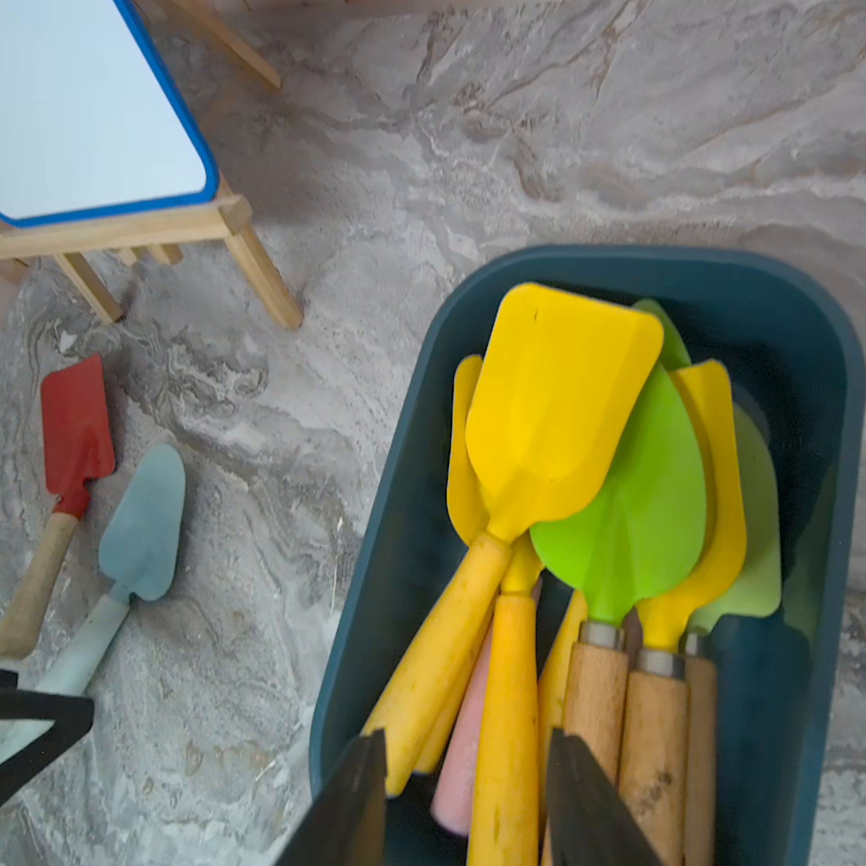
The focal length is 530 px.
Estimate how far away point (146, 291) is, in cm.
42.0
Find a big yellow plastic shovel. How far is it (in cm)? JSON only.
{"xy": [572, 350], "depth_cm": 21.6}
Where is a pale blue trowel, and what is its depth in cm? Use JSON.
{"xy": [138, 546], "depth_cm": 33.7}
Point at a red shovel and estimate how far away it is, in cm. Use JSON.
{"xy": [75, 416], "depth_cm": 39.1}
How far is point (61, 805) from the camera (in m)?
0.316
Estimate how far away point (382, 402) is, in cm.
31.5
